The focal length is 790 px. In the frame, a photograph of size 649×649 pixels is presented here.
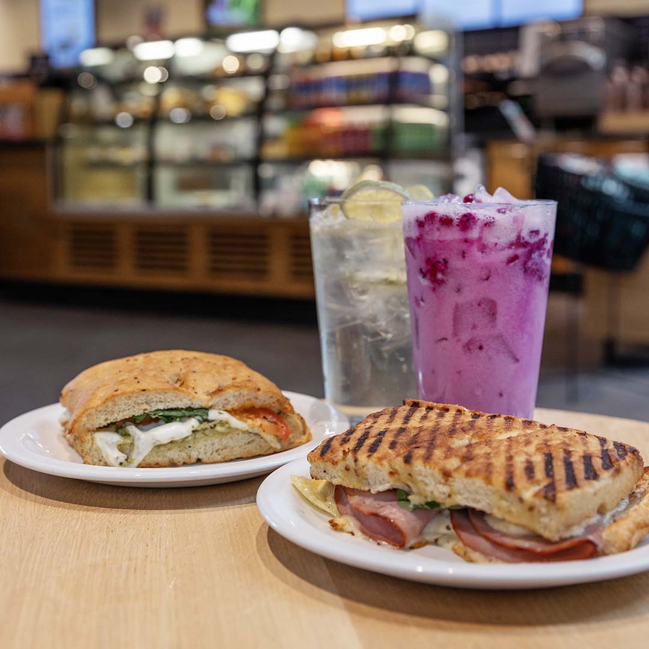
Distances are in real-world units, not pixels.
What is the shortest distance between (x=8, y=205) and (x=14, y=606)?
8049 millimetres

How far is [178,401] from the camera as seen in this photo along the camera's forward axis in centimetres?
107

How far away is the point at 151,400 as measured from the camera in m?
1.06

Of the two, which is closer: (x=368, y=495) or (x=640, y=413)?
(x=368, y=495)

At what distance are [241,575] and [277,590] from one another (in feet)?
0.16

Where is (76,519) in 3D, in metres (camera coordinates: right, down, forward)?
(-0.29, 0.23, 0.93)

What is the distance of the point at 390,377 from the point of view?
1291 mm

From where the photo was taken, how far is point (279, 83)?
23.2 ft

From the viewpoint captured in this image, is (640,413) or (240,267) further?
(240,267)

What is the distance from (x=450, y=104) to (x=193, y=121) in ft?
7.90

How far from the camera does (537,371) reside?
1184 millimetres

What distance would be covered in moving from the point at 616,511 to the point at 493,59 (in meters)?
10.7

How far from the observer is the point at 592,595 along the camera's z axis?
2.35 ft

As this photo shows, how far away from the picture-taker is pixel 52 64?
10.1 metres

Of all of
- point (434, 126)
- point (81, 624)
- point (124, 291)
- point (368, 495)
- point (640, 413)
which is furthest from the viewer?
point (124, 291)

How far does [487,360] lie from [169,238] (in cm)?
638

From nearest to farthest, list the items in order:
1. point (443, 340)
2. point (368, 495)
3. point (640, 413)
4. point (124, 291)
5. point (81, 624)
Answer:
1. point (81, 624)
2. point (368, 495)
3. point (443, 340)
4. point (640, 413)
5. point (124, 291)

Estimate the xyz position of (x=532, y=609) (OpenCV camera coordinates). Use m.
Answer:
(0.18, 0.25, 0.69)

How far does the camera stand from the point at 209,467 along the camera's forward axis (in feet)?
3.25

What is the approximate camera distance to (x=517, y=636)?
651 millimetres

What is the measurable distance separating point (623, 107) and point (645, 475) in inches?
278

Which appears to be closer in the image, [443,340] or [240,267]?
[443,340]

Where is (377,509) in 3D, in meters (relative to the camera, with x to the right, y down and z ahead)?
(0.05, 0.19, 0.79)
